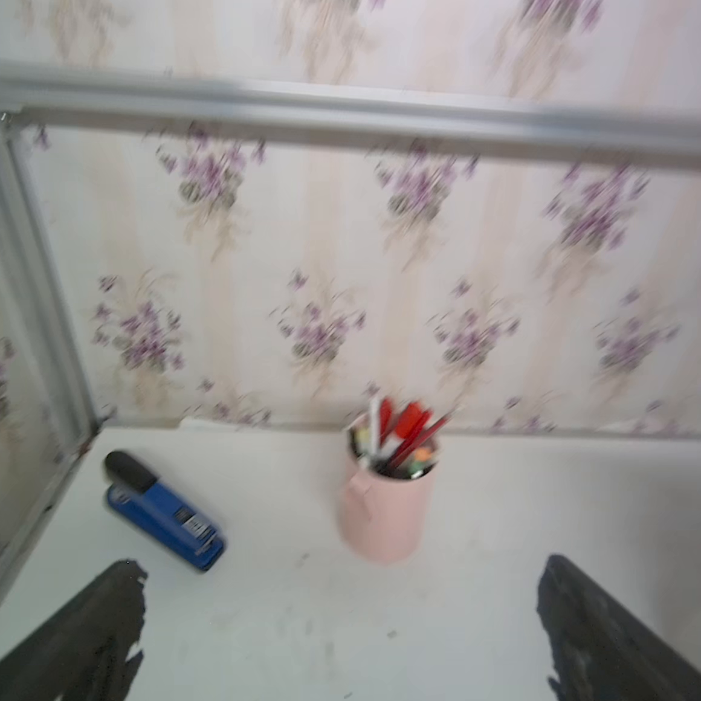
Imagine looking back at the camera from the far side of the scene. Would the blue stapler seen at <165, 512> be on your right or left compared to the pink pen cup seen at <380, 510>?
Answer:
right
From the viewpoint of someone looking back toward the camera, is the blue stapler seen at <165, 512> left of the pink pen cup seen at <380, 510>?
Answer:
no
